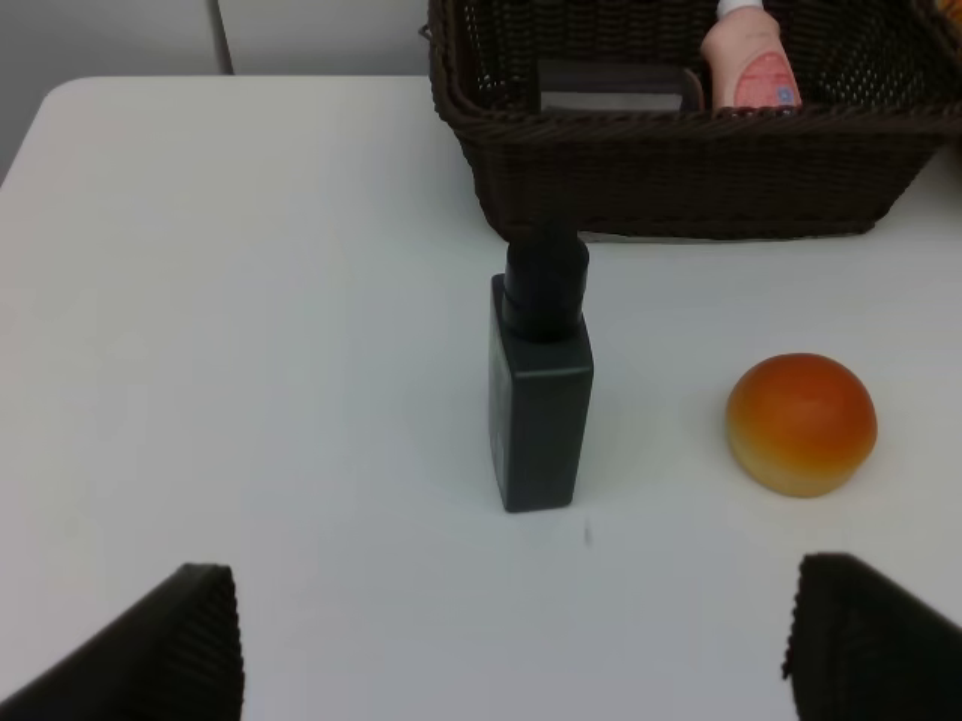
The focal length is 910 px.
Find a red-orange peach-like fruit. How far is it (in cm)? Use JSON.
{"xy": [801, 422], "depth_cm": 41.6}
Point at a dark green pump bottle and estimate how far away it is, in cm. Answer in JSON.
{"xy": [543, 391], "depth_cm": 35.8}
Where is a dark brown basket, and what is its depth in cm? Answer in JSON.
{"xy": [675, 182], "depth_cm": 49.5}
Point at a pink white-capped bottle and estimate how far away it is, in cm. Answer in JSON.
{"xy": [747, 65], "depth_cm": 54.8}
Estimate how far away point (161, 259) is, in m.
0.527
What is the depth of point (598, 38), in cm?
60.8
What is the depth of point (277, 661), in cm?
37.9
